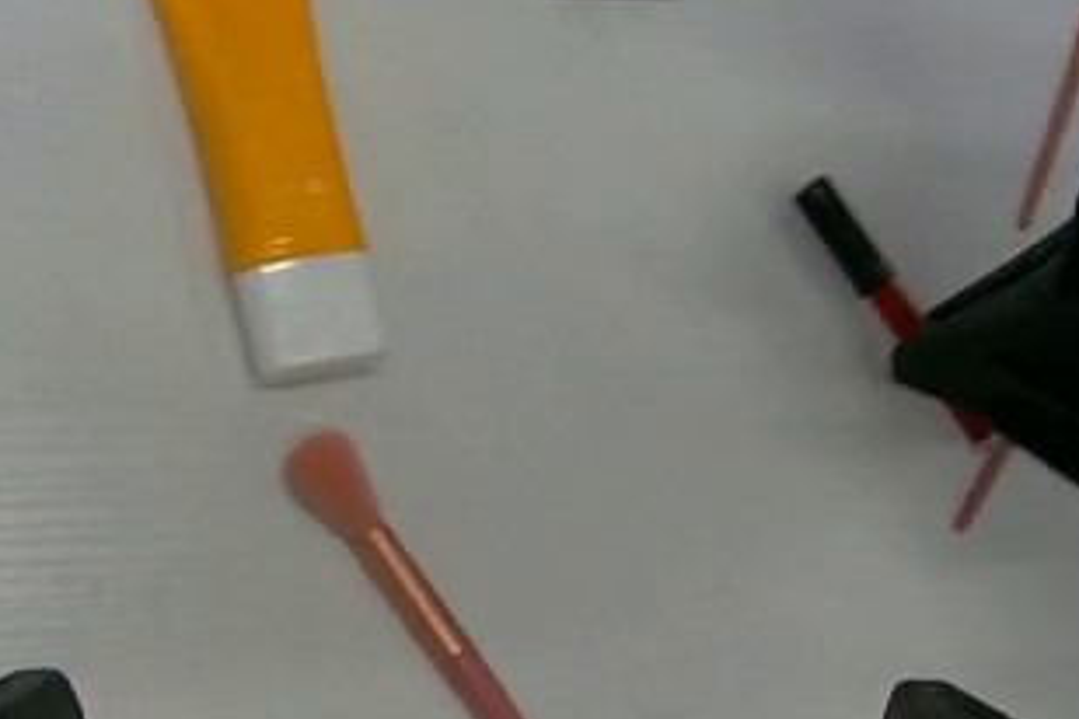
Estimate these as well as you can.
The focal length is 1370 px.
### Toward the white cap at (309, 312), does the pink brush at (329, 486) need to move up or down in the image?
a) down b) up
b)

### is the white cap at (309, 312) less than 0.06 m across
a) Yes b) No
a)

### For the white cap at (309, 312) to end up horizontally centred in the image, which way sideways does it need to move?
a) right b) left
a)

